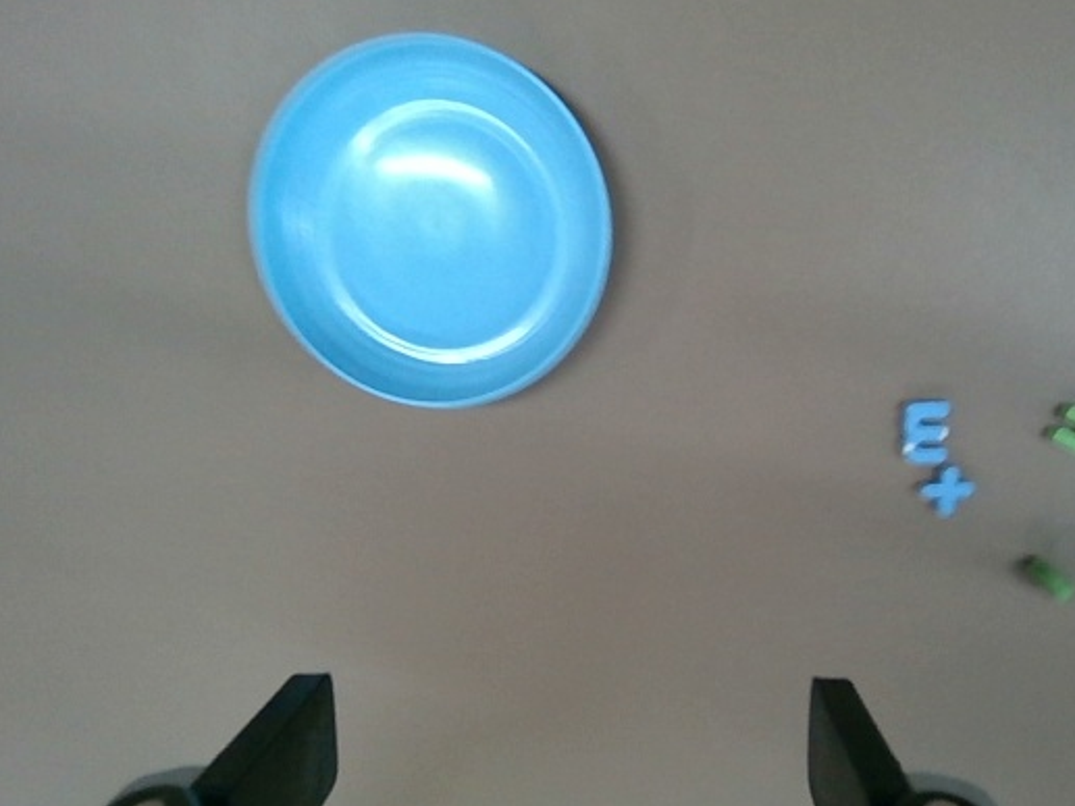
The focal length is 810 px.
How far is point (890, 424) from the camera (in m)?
0.47
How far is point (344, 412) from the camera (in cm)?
49.3
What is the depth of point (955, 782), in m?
0.53
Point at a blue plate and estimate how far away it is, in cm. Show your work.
Position in the image: (433, 221)
Edges: (269, 128), (594, 314)
Apparent size = √((594 - 269)² + (314 - 128)²) = 374 px
Actual size ≈ 20.1 cm
Depth = focal length × actual size / apparent size = 810 × 20.1 / 374 = 43.5 cm
